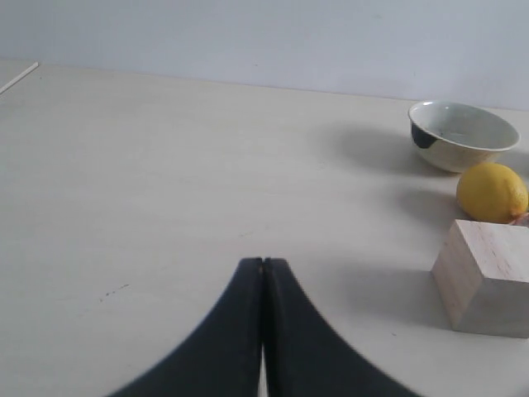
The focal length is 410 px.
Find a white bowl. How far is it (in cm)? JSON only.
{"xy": [463, 135], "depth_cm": 53.7}
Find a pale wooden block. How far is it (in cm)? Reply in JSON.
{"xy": [488, 277], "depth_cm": 27.2}
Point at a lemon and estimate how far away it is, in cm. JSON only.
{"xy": [492, 193], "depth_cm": 38.4}
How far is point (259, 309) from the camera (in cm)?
9.0
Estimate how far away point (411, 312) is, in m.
0.318
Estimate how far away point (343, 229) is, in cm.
39.6
